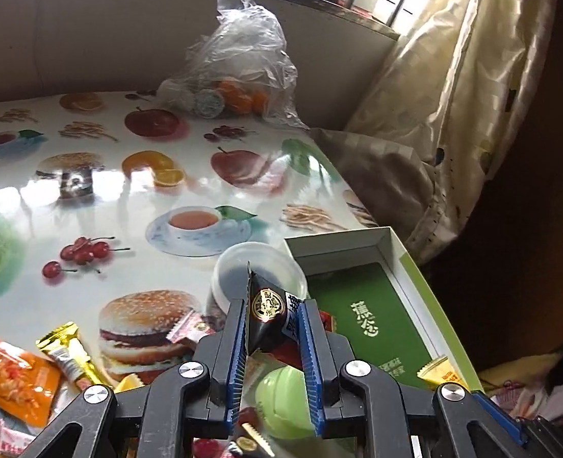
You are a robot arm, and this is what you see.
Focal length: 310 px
How far is point (198,107) away from the table located at (33,193) (mm)? Reply in plain English. Answer: Measured point to point, point (198,107) and the table located at (33,193) are 280 mm apart.
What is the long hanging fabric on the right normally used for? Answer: A curtain like that is normally used to cover a window and block light.
Find the depth of point (505,45). Use mm. Reply in plain English. Answer: The range from the camera to point (505,45) is 463 mm.
Checking: how far is point (333,76) from my camera right now (mm)? Reply in plain English. Answer: The image puts point (333,76) at a depth of 658 mm.
Estimate how far from the lens point (237,273) is. Use mm. Reply in plain English. Answer: The z-distance from the camera to point (237,273) is 221 mm.
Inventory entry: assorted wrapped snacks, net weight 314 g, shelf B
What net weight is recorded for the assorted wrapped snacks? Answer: 314 g
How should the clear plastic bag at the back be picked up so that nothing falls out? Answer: By its gathered top, gently
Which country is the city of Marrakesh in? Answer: Marrakesh is in Morocco.
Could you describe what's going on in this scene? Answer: A black and blue gripper is holding a small dark wrapped packet above a table covered with pictures of food. Colourful snack packets, an open box with a green inside and a round white container are nearby. A clear plastic bag with orange items sits at the back, next to a pale, shiny curtain.
